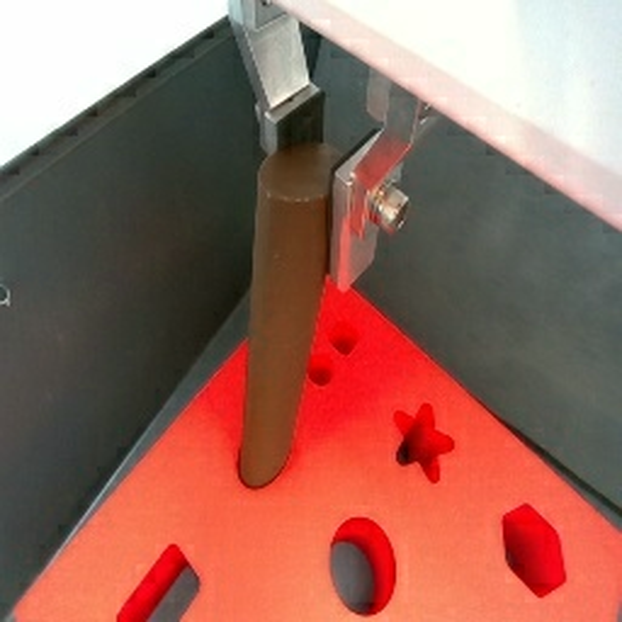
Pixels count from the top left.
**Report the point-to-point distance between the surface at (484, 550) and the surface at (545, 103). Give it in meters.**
0.193 m

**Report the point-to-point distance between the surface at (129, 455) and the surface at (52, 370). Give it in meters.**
0.075 m

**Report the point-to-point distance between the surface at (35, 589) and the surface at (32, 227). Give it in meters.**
0.128 m

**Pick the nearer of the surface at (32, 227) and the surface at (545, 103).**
the surface at (545, 103)

